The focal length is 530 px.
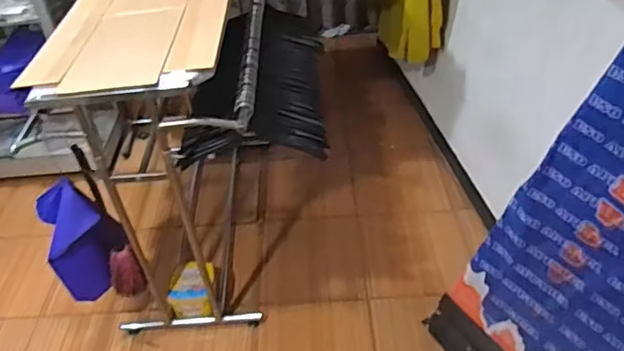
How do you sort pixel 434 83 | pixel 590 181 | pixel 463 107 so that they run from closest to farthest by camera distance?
pixel 590 181
pixel 463 107
pixel 434 83

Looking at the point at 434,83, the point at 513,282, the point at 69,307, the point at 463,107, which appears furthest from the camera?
the point at 434,83

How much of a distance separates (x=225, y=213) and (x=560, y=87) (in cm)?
135.6

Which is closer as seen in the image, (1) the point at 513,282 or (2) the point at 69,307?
(1) the point at 513,282

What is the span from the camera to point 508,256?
4.755 feet

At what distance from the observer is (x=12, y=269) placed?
2.109 m

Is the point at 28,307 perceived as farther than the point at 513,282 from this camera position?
Yes

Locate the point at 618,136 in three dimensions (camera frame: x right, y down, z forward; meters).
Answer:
(0.629, -0.083, 1.124)

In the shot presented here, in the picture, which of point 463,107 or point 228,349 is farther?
point 463,107

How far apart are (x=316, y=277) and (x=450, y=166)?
2.511 feet

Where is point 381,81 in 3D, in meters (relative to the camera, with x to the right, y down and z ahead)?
(0.360, -0.493, 2.778)

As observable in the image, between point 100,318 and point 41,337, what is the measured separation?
204mm

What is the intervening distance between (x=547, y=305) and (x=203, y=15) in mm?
1205

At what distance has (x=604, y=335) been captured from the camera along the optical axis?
1335mm

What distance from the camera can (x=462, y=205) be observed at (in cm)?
214.9

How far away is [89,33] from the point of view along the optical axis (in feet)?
4.721

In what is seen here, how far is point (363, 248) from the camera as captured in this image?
201.9 centimetres

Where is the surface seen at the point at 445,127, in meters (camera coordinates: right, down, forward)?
(0.599, -0.220, 2.411)

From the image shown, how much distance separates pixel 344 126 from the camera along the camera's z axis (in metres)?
2.541

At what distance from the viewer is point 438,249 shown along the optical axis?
6.514ft

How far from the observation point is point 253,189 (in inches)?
92.61

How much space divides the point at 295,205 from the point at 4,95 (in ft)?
4.315

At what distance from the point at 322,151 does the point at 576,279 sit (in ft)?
2.282
